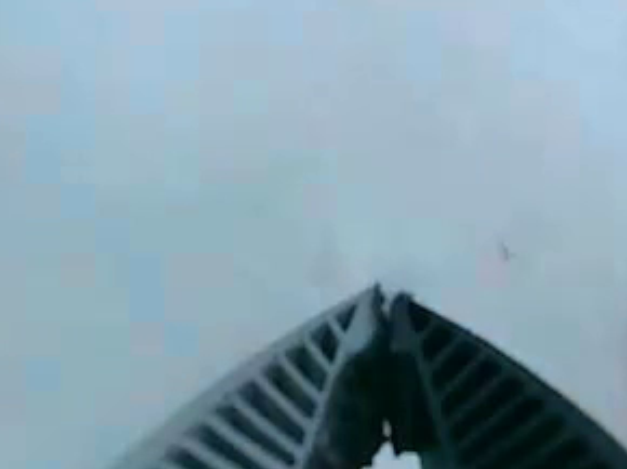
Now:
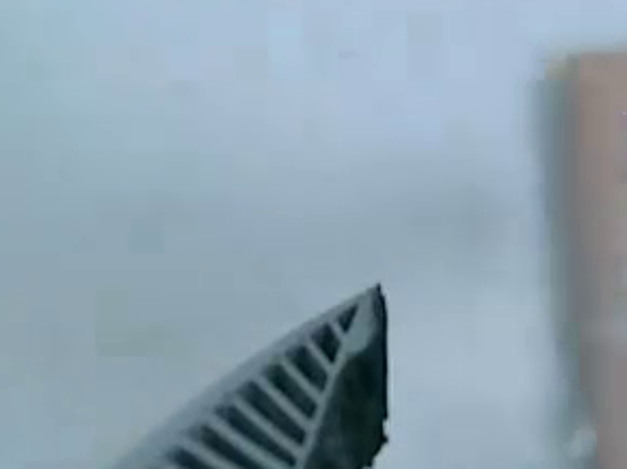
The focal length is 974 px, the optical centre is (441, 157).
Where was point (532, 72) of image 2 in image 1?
out of view
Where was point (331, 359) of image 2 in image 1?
on the gripper
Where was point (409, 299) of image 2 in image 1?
out of view
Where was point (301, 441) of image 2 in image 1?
on the gripper
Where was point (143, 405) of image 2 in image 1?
out of view
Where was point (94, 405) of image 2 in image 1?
out of view
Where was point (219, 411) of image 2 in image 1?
on the gripper
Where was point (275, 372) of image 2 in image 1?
on the gripper
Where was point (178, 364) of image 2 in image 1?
out of view
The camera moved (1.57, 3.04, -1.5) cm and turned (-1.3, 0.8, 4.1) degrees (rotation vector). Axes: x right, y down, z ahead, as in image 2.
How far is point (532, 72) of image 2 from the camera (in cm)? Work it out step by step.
In image 1: out of view, so can't triangulate
Depth ~ 17.6 cm
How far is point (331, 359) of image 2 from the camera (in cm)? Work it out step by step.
In image 1: it moves with the camera, so can't triangulate
Depth ~ 11.7 cm
